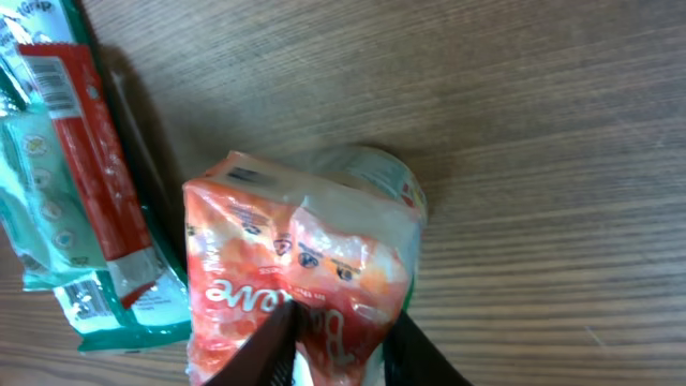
Pick the red bar wrapper seen at [60, 62] as your reference: is the packet seen at [296, 237] to the left or to the right in the frame?
1) right
2) left

1

The packet seen at [296, 237] stays put while the red bar wrapper seen at [60, 62] is moved to it. Is that move closer to the camera or farther from the camera?
1) farther
2) closer

2

The red bar wrapper seen at [60, 62] stays where it is. Does the packet seen at [296, 237] need to move up or down in the image to get there?
1) up
2) down

1

